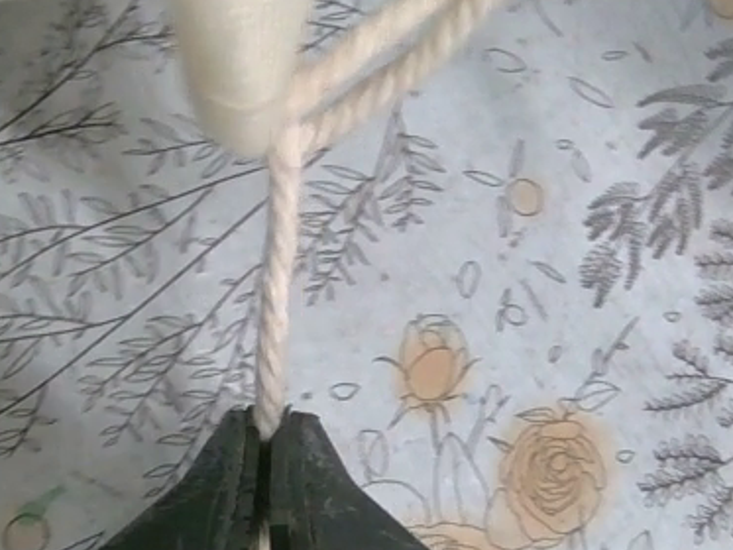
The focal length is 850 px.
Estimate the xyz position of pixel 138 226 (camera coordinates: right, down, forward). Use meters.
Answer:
(-0.046, -0.010, 0.168)

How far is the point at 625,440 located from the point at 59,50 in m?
0.153

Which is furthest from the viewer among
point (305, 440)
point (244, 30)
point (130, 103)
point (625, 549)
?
point (625, 549)

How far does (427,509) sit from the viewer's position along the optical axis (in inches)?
7.11

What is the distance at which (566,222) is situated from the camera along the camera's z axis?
8.20 inches

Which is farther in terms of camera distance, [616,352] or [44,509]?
[616,352]

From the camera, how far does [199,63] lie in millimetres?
100

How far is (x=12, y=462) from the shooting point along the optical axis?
0.493 ft

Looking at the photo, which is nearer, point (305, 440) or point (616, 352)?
point (305, 440)

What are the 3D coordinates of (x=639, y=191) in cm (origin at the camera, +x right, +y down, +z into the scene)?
(6.7, -2.0, 21.8)

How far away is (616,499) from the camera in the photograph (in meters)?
0.199

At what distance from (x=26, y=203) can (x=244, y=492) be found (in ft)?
0.292

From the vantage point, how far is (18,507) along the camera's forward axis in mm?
149

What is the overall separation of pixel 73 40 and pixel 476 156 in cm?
9.3

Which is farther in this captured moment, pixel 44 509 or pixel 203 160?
pixel 203 160

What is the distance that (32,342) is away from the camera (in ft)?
0.510

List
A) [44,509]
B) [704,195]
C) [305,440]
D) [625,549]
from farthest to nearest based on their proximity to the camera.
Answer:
[704,195], [625,549], [44,509], [305,440]

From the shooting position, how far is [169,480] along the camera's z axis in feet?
0.528

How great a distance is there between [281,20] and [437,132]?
0.334 feet

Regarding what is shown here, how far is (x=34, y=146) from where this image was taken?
6.40 inches

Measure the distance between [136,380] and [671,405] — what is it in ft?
0.422

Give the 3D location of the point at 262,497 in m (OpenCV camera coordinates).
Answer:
(-0.013, 0.028, 0.104)

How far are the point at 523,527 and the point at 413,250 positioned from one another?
0.218 feet
